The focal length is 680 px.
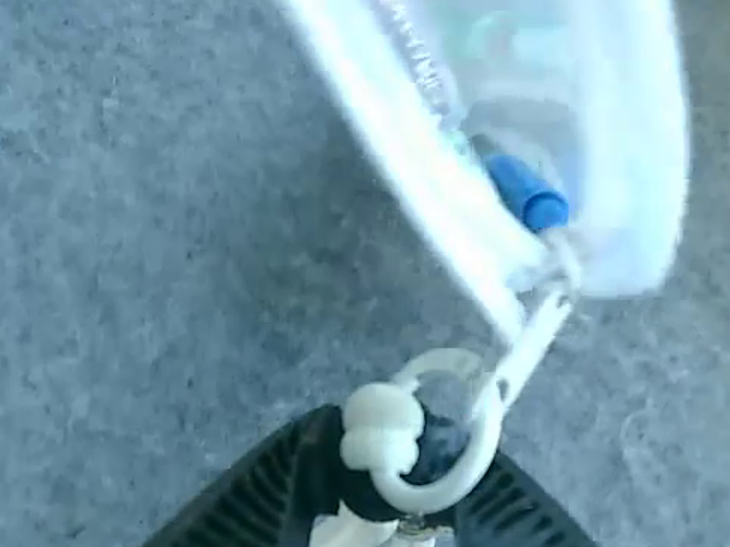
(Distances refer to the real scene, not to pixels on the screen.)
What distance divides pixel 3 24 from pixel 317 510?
278 millimetres

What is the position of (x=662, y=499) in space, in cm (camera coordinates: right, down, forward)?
(11.0, 8.4, 24.2)

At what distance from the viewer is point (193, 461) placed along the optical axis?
23.3 centimetres

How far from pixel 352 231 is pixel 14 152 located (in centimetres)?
13.3

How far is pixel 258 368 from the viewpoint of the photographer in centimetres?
24.9

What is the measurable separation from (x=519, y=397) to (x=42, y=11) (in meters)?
0.26

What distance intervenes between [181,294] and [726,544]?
0.22 metres

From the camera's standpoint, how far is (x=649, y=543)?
23.5 cm

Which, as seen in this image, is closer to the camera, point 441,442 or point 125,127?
point 441,442

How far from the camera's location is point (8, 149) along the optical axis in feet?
0.91

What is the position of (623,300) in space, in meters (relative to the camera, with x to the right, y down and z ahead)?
(0.108, 0.011, 0.278)

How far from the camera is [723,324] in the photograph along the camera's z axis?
0.28 meters

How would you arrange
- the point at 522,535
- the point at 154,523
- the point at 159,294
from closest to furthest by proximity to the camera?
the point at 522,535
the point at 154,523
the point at 159,294

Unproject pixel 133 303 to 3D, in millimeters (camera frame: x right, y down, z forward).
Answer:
(-84, 11, 255)

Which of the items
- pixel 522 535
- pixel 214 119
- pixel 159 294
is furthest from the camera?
pixel 214 119

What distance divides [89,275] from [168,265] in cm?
2.7

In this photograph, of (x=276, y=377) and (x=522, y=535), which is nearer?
(x=522, y=535)

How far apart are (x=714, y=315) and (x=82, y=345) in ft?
0.82

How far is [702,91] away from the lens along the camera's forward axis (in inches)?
13.19

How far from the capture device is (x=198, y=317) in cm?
25.5

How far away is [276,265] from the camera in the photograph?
0.876 ft

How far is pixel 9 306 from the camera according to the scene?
0.25m

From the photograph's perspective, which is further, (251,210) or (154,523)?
(251,210)
